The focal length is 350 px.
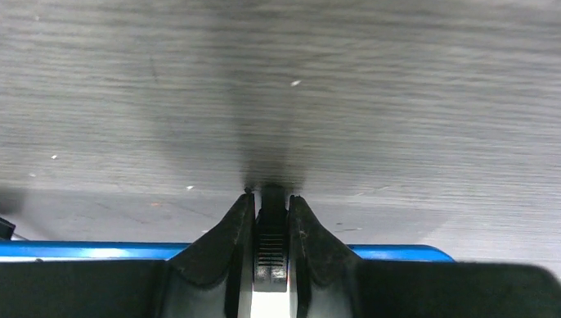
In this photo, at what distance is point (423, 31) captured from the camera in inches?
2.83

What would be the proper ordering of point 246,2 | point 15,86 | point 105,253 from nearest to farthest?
point 246,2 → point 15,86 → point 105,253

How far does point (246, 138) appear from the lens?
11.0cm

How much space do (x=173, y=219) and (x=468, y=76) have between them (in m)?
0.150

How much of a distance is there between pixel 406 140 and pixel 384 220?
79 millimetres

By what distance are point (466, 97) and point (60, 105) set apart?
10.8 cm

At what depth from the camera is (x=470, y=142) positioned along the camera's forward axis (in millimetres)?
109

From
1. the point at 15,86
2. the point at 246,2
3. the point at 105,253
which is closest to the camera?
the point at 246,2

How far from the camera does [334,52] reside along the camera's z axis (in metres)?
0.077

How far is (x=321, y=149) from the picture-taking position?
0.115 metres

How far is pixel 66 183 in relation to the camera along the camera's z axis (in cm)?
14.4

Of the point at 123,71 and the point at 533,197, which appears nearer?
the point at 123,71

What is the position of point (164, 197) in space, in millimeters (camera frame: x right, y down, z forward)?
(-51, 17, 155)

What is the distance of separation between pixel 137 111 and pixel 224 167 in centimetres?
4.0

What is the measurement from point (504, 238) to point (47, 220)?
25.7 cm

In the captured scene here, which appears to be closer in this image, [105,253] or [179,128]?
[179,128]

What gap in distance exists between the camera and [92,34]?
0.074m

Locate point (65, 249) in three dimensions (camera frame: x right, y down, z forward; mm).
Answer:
(-86, 36, 140)

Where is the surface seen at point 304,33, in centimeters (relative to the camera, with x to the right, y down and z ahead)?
(0.5, -2.6, 7.3)

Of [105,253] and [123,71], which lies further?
[105,253]

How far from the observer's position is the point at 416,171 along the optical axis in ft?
0.421

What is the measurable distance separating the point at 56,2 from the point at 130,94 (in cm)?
2.9

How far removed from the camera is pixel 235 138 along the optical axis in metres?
0.110
